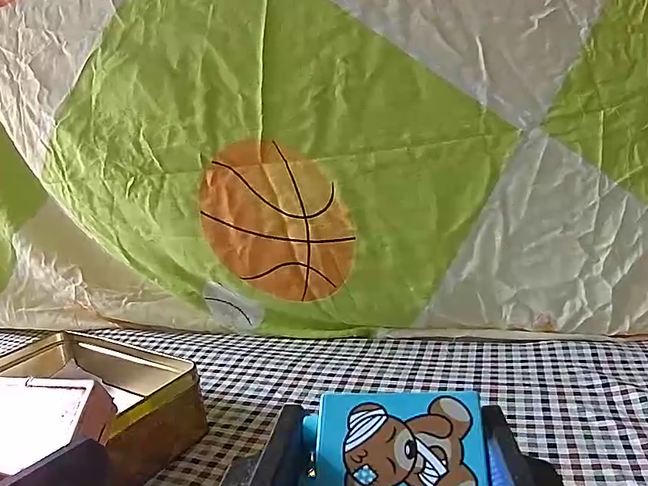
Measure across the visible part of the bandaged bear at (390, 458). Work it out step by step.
Real size ~ 2.6 cm
Opposite edges: (344, 462), (463, 453)
Size in the image = sqrt((463 - 344)**2 + (462 - 453)**2) = 119 px
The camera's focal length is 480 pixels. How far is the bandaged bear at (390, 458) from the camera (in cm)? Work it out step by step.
Depth = focal length * real size / size in the image = 480 * 2.6 / 119 = 10.5 cm
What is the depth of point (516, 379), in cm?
39.0
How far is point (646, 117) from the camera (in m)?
0.383
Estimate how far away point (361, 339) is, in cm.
49.2
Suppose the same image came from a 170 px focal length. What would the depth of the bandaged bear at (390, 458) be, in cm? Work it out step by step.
Depth = focal length * real size / size in the image = 170 * 2.6 / 119 = 3.7 cm
